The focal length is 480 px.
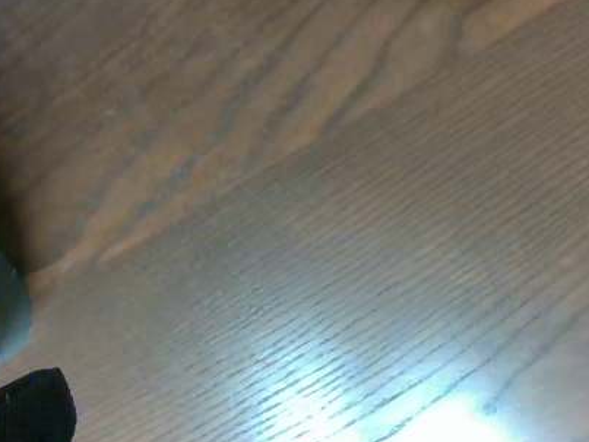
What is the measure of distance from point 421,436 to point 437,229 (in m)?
0.120

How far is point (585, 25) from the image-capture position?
0.716 ft

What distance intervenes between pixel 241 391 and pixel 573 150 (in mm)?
222

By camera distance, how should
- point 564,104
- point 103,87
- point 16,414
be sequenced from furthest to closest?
point 103,87, point 564,104, point 16,414

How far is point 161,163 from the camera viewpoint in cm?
26.2

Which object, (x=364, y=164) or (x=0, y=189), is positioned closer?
(x=364, y=164)

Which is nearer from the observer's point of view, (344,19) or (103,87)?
(344,19)

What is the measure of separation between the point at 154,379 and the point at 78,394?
0.047 m

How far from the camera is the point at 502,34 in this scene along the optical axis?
225 millimetres

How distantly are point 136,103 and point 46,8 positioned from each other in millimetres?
65

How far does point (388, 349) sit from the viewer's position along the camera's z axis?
256 millimetres

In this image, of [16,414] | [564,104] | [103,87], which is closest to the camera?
[16,414]

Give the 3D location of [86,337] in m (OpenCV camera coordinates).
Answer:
(-0.116, 0.066, 0.282)

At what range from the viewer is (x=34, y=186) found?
10.80 inches

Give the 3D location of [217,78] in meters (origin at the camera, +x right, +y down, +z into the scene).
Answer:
(-0.039, -0.073, 0.251)

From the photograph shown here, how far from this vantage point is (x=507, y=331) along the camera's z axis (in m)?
0.245

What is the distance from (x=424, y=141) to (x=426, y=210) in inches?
1.40

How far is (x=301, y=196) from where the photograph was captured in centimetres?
25.2

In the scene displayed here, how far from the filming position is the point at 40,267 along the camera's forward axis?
28.0 centimetres

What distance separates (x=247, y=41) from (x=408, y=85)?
3.32 inches

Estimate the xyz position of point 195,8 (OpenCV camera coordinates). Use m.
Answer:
(-0.049, -0.107, 0.248)

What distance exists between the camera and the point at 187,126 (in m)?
0.257

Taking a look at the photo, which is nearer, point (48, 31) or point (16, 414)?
point (16, 414)
